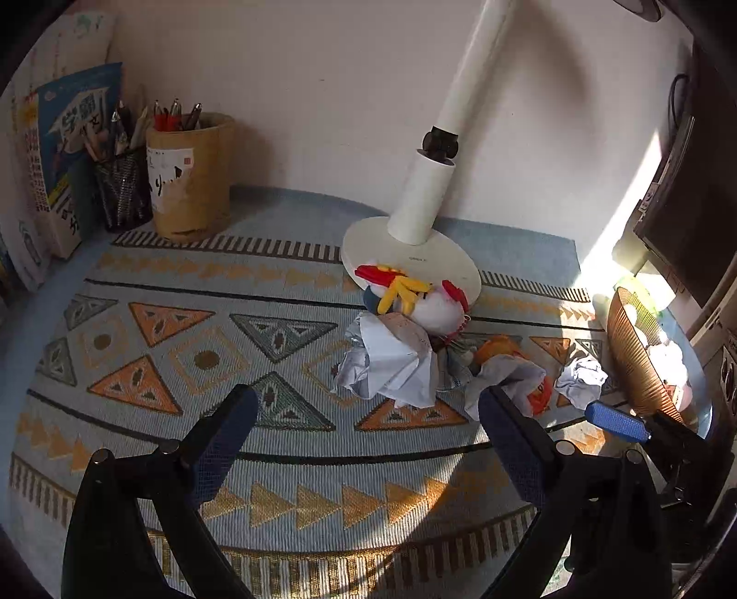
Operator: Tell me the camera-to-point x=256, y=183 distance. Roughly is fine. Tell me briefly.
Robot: The camera is separated from point x=256, y=183 by 31 cm.
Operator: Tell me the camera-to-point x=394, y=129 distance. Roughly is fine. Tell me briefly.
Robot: The camera is separated from point x=394, y=129 by 28 cm.
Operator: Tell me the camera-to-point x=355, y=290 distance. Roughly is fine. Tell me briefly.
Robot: The camera is separated from point x=355, y=290 by 26 cm.
